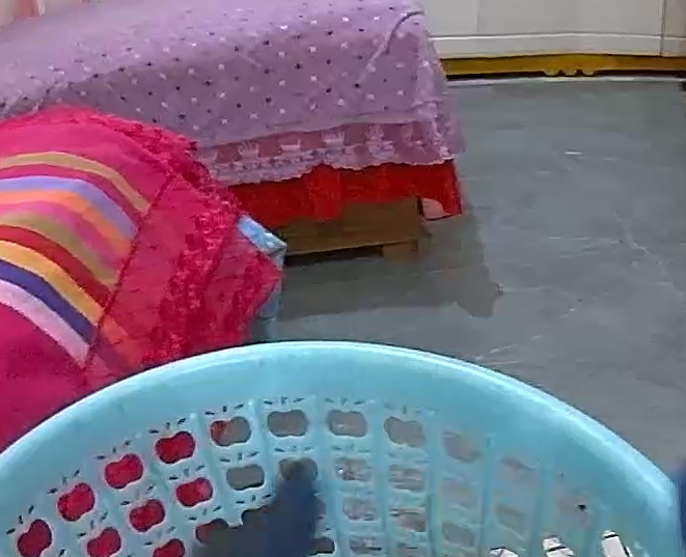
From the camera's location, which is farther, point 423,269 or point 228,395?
point 423,269

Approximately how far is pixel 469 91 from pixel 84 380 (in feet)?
7.104

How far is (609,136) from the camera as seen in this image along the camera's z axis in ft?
5.869

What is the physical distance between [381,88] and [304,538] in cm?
100.2

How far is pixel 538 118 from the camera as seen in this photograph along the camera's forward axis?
6.419 feet

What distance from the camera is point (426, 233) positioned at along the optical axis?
4.472 ft

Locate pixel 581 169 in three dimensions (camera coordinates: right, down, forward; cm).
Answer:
(62.2, -29.4, 159.2)

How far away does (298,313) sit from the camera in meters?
1.165

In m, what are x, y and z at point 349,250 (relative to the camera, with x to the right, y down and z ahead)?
(0.012, -0.058, 1.336)

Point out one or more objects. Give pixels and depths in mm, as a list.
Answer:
- purple bed (202, 64): 1014 mm
- light blue plastic basket (327, 386): 237 mm

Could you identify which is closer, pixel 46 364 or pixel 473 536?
pixel 473 536

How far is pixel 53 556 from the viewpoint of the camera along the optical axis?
20.9 centimetres

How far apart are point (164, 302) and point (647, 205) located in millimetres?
1271

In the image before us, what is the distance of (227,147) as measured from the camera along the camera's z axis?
1.079m

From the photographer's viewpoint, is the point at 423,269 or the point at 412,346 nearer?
the point at 412,346

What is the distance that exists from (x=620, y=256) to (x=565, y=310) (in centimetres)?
23.5

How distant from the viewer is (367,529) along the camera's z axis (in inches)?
10.36

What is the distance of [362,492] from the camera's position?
25.4 centimetres
